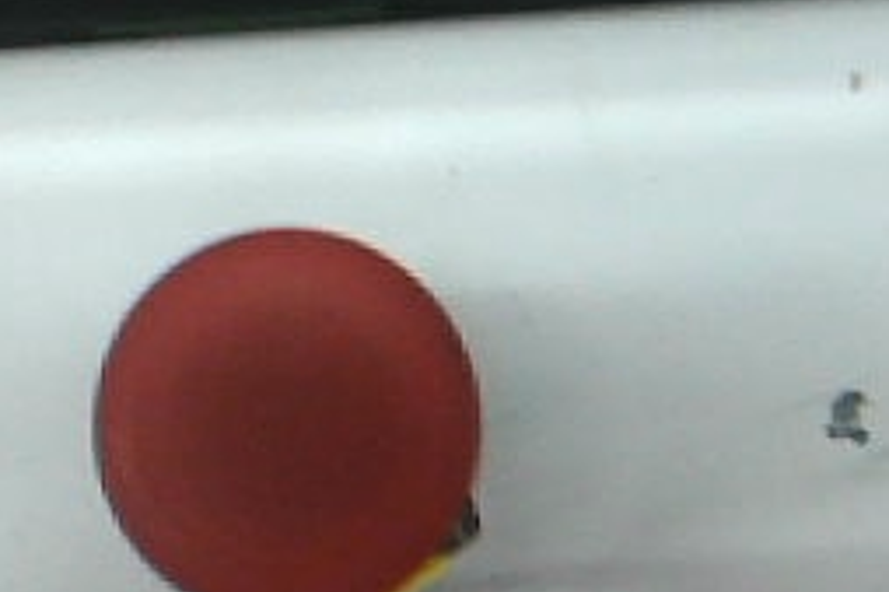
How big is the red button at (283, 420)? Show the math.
Actual size: about 3.9 cm
Opposite edges: (152, 288), (426, 563)
Size in pixels = sqrt((426 - 152)^2 + (563 - 288)^2) = 388 px
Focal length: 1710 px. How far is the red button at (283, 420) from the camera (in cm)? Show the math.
Depth = focal length * actual size / size in pixels = 1710 * 3.9 / 388 = 17.2 cm
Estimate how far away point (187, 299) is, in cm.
17.5
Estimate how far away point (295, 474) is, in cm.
17.0
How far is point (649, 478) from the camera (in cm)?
24.0
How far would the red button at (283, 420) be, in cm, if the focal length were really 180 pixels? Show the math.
Depth = focal length * actual size / size in pixels = 180 * 3.9 / 388 = 1.8 cm
